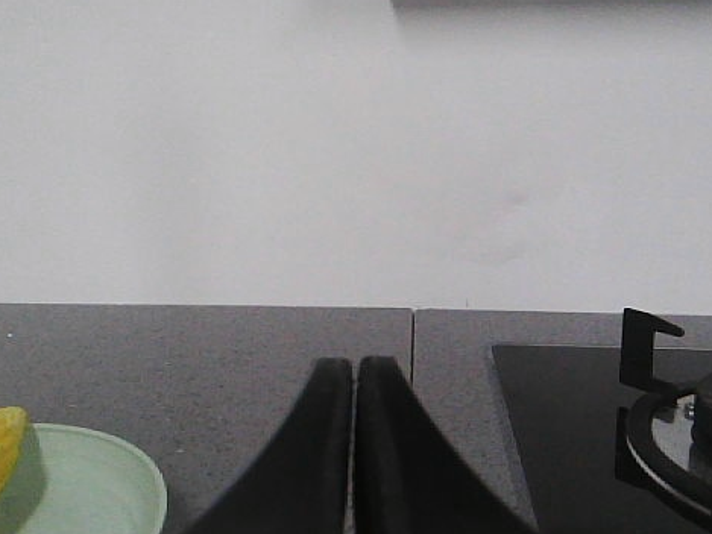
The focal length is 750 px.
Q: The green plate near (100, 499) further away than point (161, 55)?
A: No.
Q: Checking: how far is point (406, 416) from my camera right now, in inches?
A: Roughly 3.8 in.
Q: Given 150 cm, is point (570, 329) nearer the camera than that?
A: Yes.
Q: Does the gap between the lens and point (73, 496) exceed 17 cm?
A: Yes.
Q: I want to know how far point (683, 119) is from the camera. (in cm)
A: Roughly 62.6 cm.
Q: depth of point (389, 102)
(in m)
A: Roughly 0.644 m.
